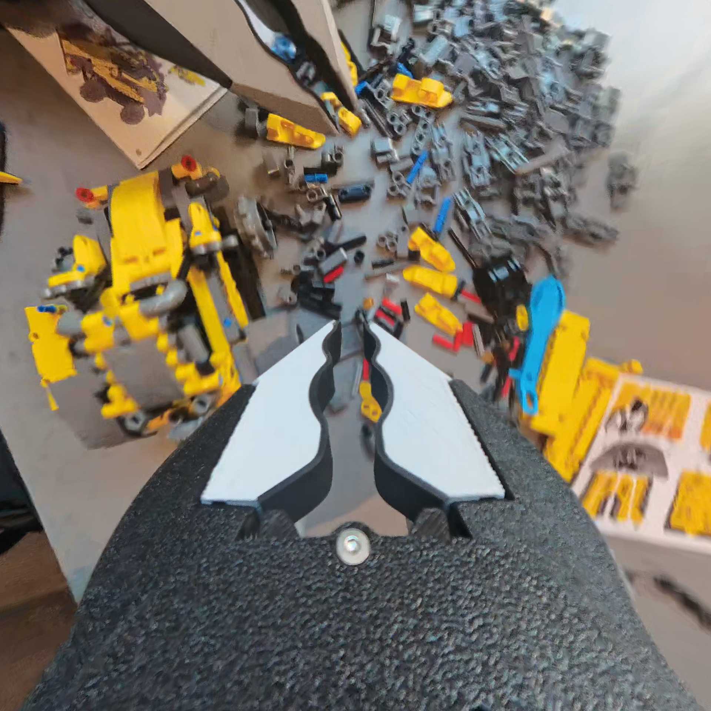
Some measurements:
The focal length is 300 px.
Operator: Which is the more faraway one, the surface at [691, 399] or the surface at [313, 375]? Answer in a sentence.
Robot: I'd go with the surface at [691, 399].
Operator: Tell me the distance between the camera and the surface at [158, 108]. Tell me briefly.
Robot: About 200mm from the camera.
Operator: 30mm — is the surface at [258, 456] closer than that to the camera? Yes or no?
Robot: no
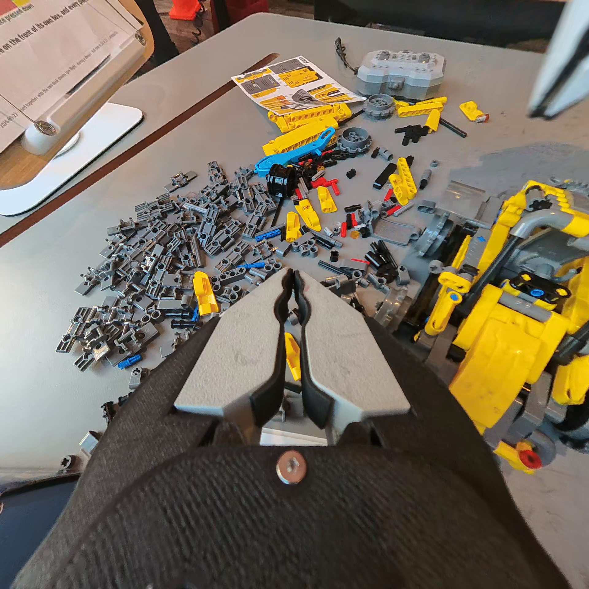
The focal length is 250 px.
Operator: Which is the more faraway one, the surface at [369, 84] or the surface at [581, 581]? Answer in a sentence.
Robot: I'd go with the surface at [369, 84].
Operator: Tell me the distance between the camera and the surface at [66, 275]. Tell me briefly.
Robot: About 231mm from the camera.
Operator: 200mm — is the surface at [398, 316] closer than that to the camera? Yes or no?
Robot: yes
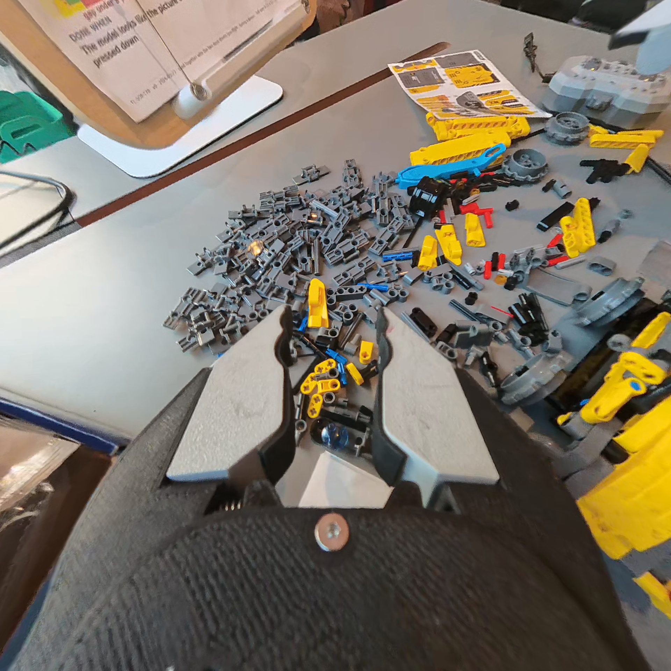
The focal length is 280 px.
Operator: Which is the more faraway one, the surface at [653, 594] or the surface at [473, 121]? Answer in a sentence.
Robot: I'd go with the surface at [473, 121].
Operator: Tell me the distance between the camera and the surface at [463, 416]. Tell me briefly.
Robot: About 76mm from the camera.
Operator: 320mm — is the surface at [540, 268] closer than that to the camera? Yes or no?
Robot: yes
